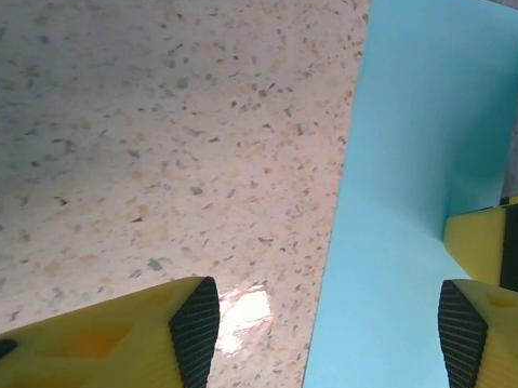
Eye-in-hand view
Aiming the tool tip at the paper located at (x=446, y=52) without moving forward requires 0.06 m right and 0.02 m up.
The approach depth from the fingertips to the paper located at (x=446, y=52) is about 0.14 m.
